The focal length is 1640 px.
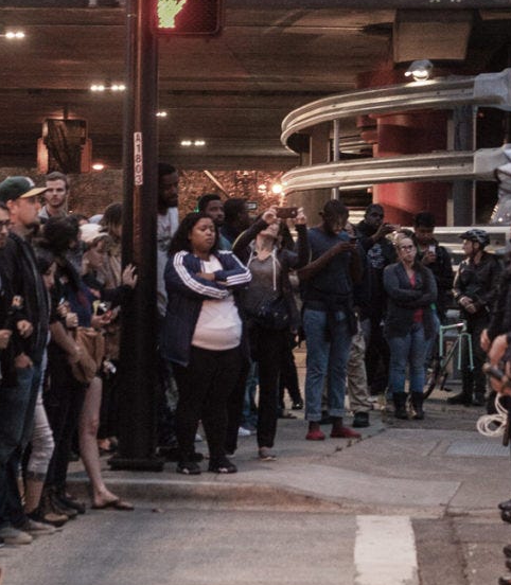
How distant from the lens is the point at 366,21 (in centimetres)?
1910

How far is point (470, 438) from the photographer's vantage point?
1481 cm

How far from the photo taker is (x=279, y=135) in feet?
120

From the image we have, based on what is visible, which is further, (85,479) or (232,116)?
(232,116)

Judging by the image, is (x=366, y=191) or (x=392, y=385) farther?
(x=366, y=191)

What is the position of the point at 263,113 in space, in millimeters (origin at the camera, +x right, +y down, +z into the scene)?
(153, -3457, 31581)

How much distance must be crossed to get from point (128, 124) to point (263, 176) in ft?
216

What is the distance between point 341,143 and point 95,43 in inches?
146

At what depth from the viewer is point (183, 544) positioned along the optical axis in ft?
31.9

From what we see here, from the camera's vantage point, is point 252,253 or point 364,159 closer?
point 252,253

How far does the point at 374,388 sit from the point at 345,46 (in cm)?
581

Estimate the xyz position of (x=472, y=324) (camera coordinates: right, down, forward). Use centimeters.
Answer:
(228, 34, 1723)

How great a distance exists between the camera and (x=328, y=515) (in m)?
10.9

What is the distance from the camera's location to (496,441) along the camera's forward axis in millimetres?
14556

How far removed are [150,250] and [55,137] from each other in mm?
20110

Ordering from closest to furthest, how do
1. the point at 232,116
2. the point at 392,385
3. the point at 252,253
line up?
the point at 252,253 < the point at 392,385 < the point at 232,116

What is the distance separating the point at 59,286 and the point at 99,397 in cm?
93

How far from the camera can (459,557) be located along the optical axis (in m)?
9.25

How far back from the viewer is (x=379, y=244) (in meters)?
17.2

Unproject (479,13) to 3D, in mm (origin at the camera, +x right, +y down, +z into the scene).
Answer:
(2526, -3144, 18293)

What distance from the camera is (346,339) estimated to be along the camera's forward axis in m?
14.9

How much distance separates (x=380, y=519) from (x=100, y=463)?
8.06ft

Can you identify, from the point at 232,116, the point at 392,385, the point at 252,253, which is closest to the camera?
the point at 252,253
